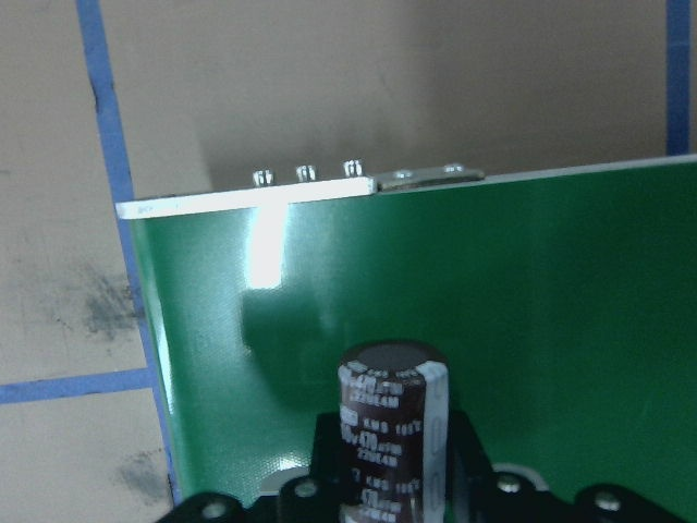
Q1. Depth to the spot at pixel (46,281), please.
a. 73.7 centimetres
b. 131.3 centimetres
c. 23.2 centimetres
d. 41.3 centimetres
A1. c

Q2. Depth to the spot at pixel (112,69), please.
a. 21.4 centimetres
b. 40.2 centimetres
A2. a

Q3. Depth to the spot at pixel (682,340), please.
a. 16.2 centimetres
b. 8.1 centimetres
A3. a

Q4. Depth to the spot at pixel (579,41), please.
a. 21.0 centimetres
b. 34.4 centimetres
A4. a

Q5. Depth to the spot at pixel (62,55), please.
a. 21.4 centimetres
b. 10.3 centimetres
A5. a

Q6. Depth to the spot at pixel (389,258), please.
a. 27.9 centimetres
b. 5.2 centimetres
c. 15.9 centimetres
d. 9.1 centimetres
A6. c

